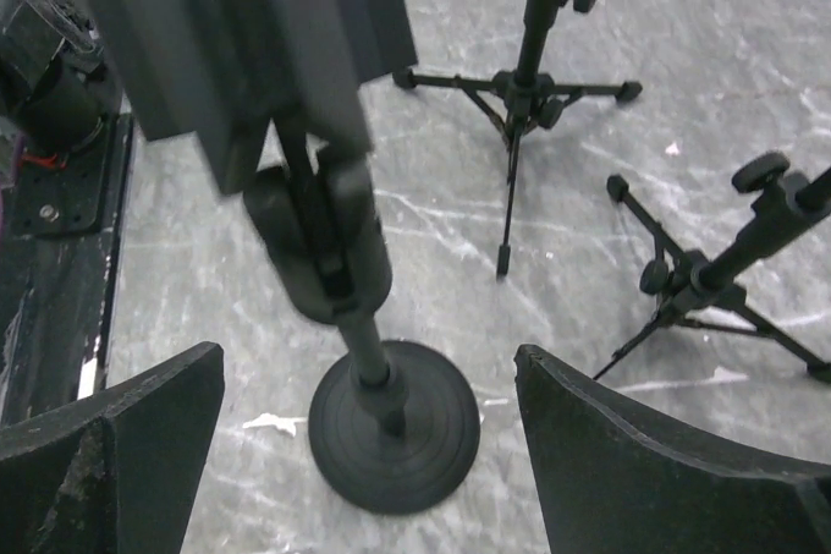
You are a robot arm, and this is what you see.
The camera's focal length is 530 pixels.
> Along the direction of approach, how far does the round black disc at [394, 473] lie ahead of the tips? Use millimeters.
41mm
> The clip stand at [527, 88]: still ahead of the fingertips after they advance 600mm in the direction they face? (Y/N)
N
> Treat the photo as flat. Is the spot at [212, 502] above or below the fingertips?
below
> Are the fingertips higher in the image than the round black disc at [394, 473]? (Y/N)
Y
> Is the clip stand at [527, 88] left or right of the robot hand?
right
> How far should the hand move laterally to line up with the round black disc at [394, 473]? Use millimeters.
10mm to the right
